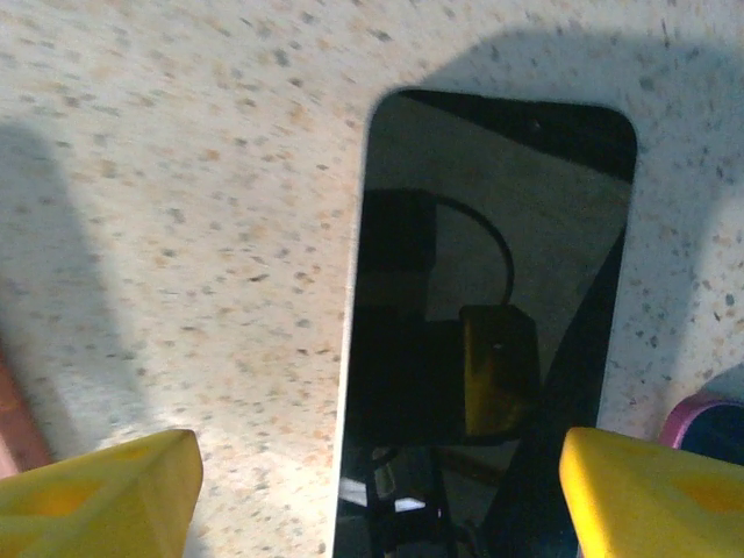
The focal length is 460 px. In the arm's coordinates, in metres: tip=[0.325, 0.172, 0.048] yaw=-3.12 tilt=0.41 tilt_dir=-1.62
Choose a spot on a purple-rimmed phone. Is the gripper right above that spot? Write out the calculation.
Purple-rimmed phone: pixel (703, 424)
Spot straight below the gripper: (376, 398)
Gap right in the image ≈ 0.088 m
Gap up in the image ≈ -0.007 m
Image right, in the arm's axes = (cos(yaw), sin(yaw)) = (cos(-3.12), sin(-3.12)) = (-1.000, -0.022)
Image up, in the arm's axes = (-sin(yaw), cos(yaw)) = (0.022, -1.000)
Move = gap right * image right + gap up * image up = 0.088 * (-1.000, -0.022) + (-0.007) * (0.022, -1.000) = (-0.088, 0.005) m
Target = tip + move = (0.325, 0.172) + (-0.088, 0.005) = (0.237, 0.177) m
Distance to move = sqrt((-0.088)^2 + 0.005^2) = 0.088 m
Lined up (within 0.02 m)? 0.088 >= 0.02, so no
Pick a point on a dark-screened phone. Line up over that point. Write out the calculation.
Dark-screened phone: pixel (488, 267)
Spot straight below the gripper: (376, 398)
Gap right in the image ≈ 0.032 m
Gap up in the image ≈ 0.036 m
Image right, in the arm's axes = (cos(yaw), sin(yaw)) = (cos(-3.12), sin(-3.12)) = (-1.000, -0.022)
Image up, in the arm's axes = (-sin(yaw), cos(yaw)) = (0.022, -1.000)
Move = gap right * image right + gap up * image up = 0.032 * (-1.000, -0.022) + 0.036 * (0.022, -1.000) = (-0.031, -0.037) m
Target = tip + move = (0.325, 0.172) + (-0.031, -0.037) = (0.294, 0.135) m
Distance to move = sqrt((-0.031)^2 + (-0.037)^2) = 0.048 m
Lined up before the move (within 0.02 m)? 0.048 >= 0.02, so no
